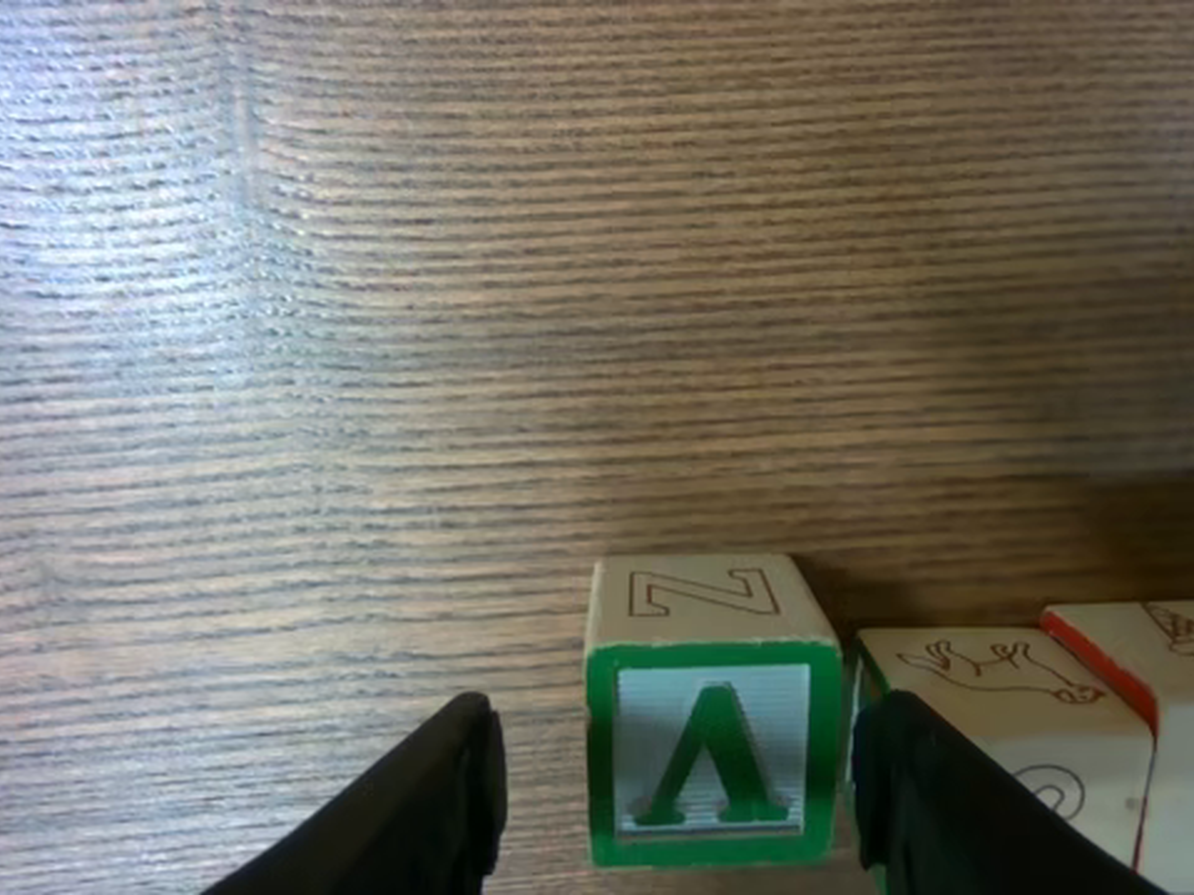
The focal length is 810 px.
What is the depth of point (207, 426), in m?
0.112
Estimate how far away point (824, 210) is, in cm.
11.2
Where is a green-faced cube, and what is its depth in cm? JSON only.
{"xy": [710, 637], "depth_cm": 9.1}
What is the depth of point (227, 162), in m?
0.105
